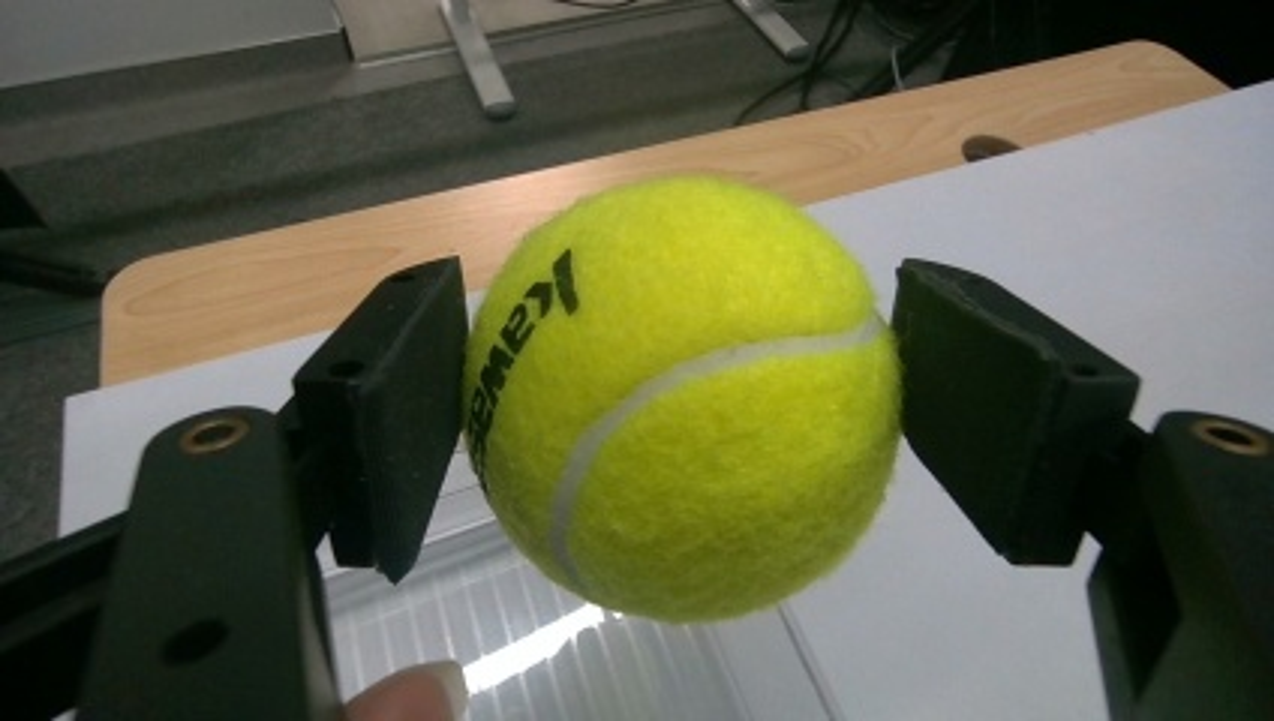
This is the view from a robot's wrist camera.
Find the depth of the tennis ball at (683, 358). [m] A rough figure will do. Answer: Somewhere near 0.07 meters.
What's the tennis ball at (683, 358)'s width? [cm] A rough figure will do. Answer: roughly 5 centimeters
